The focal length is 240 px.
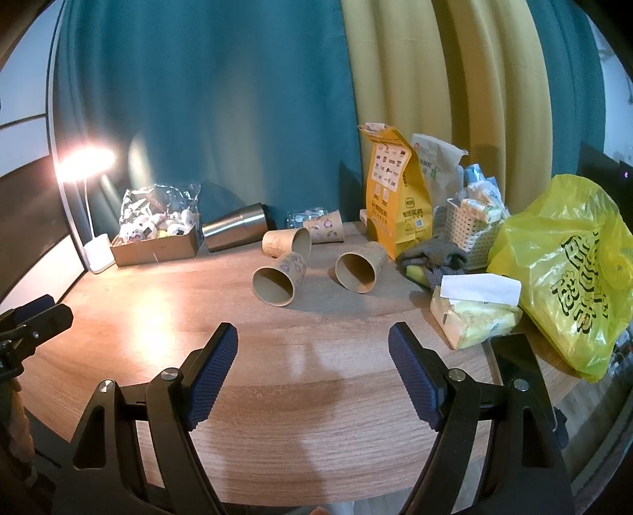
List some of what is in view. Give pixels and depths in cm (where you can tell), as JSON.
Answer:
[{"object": "orange bag", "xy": [392, 198], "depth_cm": 41.9}, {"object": "yellow plastic bag", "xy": [570, 269]}, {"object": "wooden table", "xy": [317, 396], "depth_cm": 24.5}, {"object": "tissue pack", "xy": [475, 313], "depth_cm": 25.9}, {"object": "steel tumbler", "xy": [237, 230], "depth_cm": 54.0}, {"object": "white basket", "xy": [471, 230], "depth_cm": 36.2}]

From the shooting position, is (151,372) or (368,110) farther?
(368,110)

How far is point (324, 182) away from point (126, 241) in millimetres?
529

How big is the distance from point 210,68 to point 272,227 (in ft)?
1.416

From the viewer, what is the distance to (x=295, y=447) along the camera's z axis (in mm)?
192

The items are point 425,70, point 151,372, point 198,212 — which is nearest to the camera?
point 151,372

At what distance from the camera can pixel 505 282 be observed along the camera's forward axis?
244 mm

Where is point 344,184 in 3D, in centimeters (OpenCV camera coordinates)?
(8.3, -19.4, 61.5)

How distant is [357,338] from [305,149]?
0.450m

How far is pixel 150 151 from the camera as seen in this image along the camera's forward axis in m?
0.477

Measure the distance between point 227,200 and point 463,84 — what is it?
71.7cm

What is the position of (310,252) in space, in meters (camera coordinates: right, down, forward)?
(-0.005, -0.014, 0.527)

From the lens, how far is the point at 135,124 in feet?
1.389

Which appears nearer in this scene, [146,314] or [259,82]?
[146,314]

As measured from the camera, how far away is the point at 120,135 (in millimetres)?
424

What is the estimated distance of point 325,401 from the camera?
0.239 metres

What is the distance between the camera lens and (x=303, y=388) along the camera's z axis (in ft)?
0.840

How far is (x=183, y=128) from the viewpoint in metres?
0.474
